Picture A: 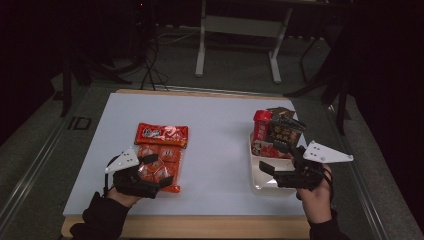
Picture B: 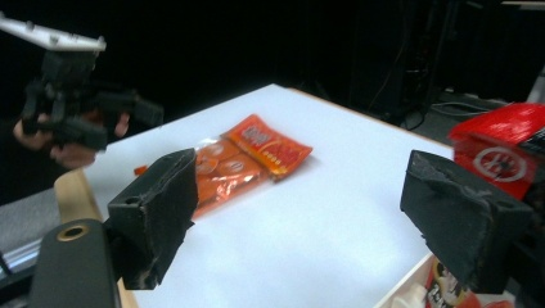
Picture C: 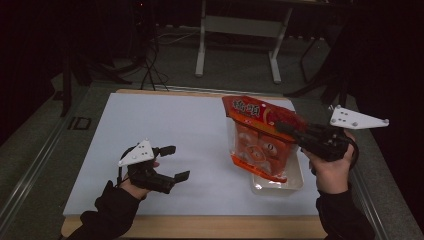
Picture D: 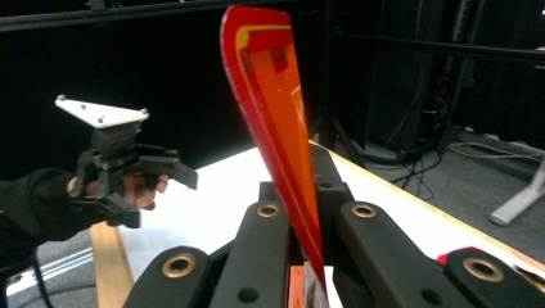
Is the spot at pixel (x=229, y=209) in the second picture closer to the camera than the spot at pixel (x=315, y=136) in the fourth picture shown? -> yes
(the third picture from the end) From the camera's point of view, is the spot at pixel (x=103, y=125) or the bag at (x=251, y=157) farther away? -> the bag at (x=251, y=157)
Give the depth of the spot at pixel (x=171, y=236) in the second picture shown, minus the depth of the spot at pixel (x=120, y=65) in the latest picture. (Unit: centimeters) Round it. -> -101 centimeters
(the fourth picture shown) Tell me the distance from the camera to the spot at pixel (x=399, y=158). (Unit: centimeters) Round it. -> 175 centimeters
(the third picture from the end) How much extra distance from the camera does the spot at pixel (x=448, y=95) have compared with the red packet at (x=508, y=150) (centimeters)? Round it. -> 185 centimeters
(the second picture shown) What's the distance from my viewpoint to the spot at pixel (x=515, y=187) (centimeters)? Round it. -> 17 centimeters
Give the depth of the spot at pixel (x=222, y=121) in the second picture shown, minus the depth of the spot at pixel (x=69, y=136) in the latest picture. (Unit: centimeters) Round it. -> -45 centimeters
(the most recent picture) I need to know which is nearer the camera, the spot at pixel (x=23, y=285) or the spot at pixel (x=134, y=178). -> the spot at pixel (x=134, y=178)
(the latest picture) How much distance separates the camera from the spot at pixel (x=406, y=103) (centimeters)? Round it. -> 152 centimeters
